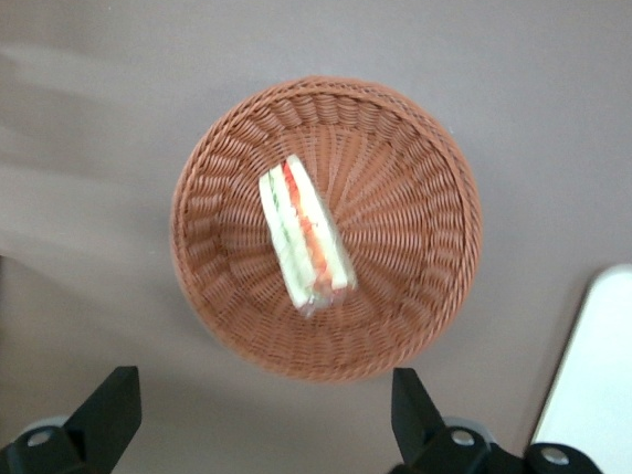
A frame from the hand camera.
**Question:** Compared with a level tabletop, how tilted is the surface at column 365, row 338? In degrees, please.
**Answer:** ~55 degrees.

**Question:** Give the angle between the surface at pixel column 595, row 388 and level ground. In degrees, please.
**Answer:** ~0 degrees.

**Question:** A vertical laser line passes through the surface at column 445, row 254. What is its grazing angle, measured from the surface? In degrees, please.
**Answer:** ~26 degrees.

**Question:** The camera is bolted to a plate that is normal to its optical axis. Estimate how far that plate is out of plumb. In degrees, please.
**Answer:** ~79 degrees.

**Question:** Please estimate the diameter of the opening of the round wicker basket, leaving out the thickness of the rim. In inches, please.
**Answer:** ~10.8 in.

